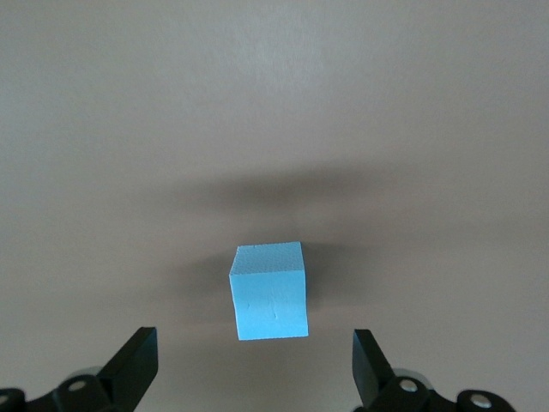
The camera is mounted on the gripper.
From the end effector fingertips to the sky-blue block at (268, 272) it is 9 centimetres.
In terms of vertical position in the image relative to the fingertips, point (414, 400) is further down.
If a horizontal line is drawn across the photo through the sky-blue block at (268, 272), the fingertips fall below it.
